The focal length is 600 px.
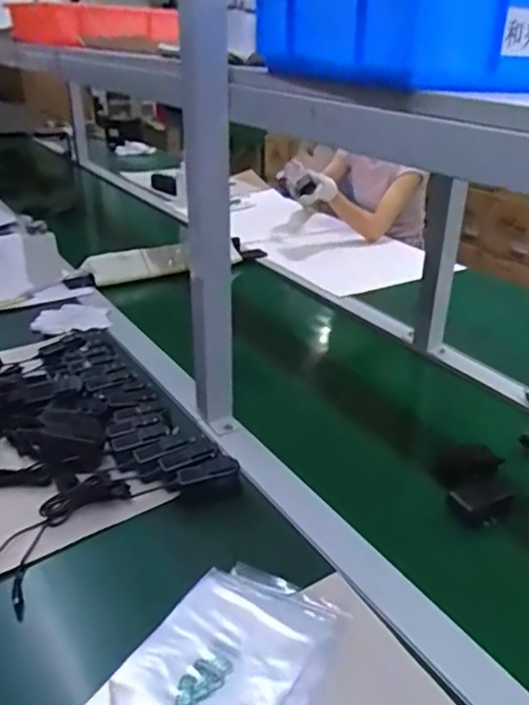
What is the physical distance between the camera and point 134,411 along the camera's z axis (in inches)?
32.16

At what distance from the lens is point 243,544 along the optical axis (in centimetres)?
68.6

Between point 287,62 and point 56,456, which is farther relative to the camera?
point 56,456

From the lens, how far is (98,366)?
92.8 centimetres

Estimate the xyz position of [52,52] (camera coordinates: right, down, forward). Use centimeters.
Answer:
(-40.7, -58.1, 121.0)

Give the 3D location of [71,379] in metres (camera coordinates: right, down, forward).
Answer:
(-0.259, 0.036, 0.841)

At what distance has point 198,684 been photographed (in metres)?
0.519

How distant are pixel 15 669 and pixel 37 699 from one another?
37 mm

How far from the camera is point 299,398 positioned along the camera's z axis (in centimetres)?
109.8

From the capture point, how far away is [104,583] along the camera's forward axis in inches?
26.00

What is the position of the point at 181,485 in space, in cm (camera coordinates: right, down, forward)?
(-9.5, 15.4, 70.7)

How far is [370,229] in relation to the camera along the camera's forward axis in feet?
5.484

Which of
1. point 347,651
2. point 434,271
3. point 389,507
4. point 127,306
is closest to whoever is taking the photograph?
point 347,651

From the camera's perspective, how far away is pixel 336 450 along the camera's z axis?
113.0 centimetres

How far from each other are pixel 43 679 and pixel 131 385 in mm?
378

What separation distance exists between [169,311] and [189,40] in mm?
800

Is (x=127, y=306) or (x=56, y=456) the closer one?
(x=56, y=456)

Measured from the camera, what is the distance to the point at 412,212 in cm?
175.2

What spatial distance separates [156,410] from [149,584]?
0.756 ft

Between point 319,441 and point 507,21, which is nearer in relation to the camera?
point 507,21

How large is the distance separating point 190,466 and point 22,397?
26.1cm

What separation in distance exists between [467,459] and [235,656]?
1.245 feet

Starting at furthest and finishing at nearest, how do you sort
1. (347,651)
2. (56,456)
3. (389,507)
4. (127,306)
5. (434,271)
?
1. (127,306)
2. (389,507)
3. (434,271)
4. (56,456)
5. (347,651)
